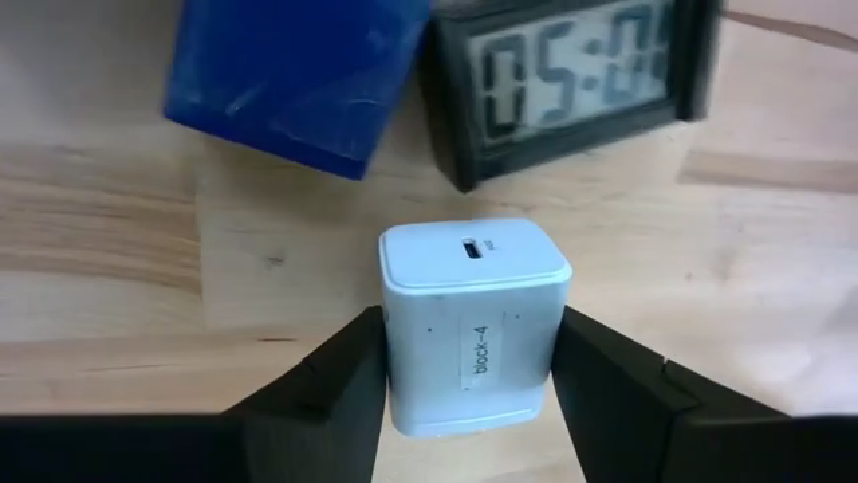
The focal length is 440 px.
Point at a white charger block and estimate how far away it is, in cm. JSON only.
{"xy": [475, 274], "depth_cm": 8.3}
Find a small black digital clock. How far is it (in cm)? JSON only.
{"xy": [555, 75], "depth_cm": 8.3}
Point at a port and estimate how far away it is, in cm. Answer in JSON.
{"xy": [469, 242], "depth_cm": 9.4}
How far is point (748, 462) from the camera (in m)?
0.047
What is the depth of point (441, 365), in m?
0.087
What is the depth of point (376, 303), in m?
0.113
